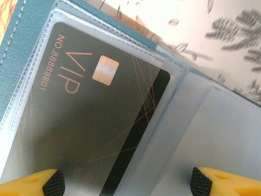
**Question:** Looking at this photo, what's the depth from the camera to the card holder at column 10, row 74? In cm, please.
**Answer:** 8.0 centimetres.

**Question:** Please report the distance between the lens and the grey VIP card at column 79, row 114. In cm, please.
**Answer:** 8.3 centimetres.

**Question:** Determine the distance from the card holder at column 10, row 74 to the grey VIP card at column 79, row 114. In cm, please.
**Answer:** 3.4 centimetres.

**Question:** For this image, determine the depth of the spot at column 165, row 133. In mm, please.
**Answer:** 90 millimetres.

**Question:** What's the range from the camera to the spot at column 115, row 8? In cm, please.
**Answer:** 8.9 centimetres.

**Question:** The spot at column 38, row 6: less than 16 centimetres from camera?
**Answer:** Yes.

